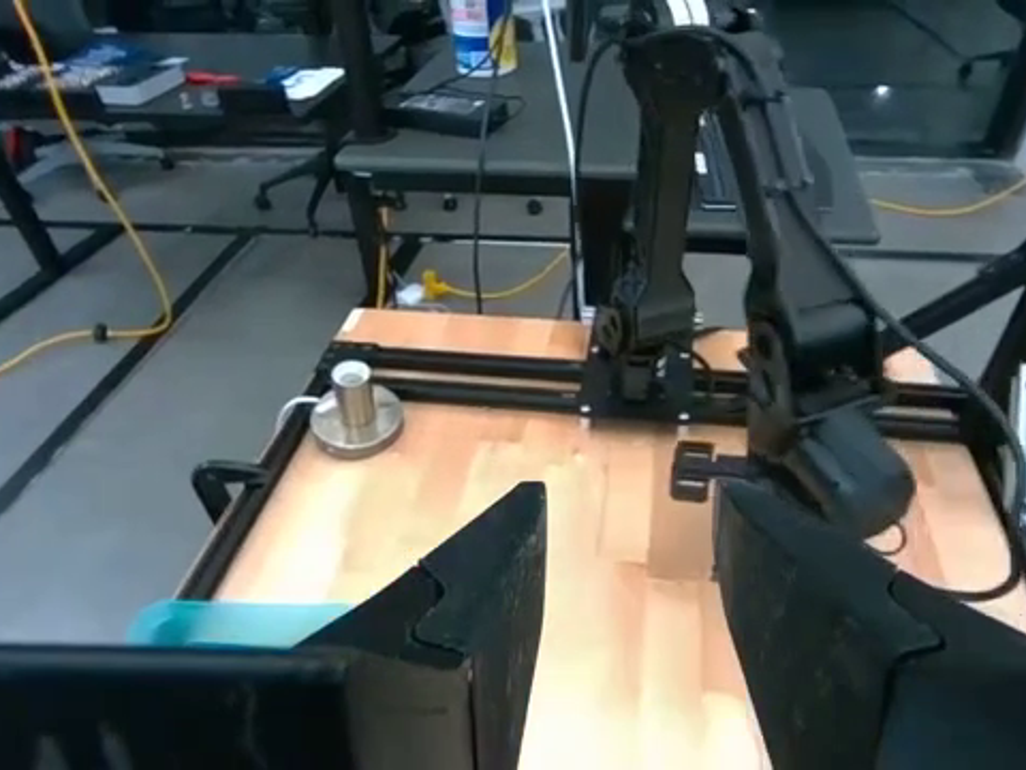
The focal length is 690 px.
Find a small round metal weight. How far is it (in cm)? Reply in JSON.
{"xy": [358, 413], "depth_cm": 74.8}
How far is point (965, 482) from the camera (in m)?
0.703
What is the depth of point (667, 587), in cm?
62.1
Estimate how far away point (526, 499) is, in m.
0.098
